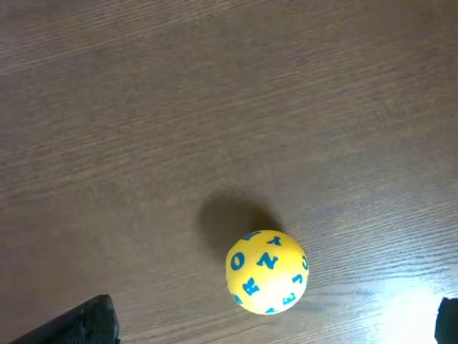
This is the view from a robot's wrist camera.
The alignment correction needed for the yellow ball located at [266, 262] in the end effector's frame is 1.1 cm left and 8.0 cm down.
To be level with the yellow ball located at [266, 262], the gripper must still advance 13.1 cm.
